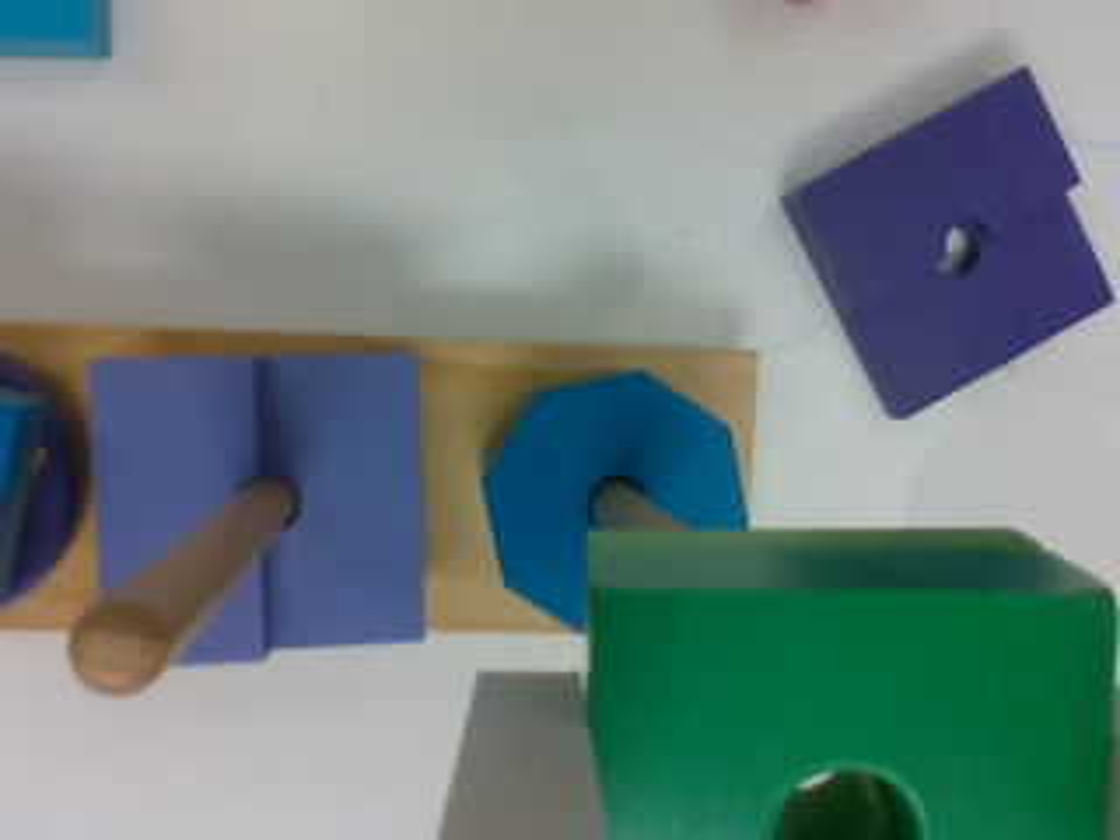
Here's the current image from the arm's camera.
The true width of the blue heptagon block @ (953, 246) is 8 centimetres.
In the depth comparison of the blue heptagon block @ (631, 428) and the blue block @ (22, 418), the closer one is the blue block.
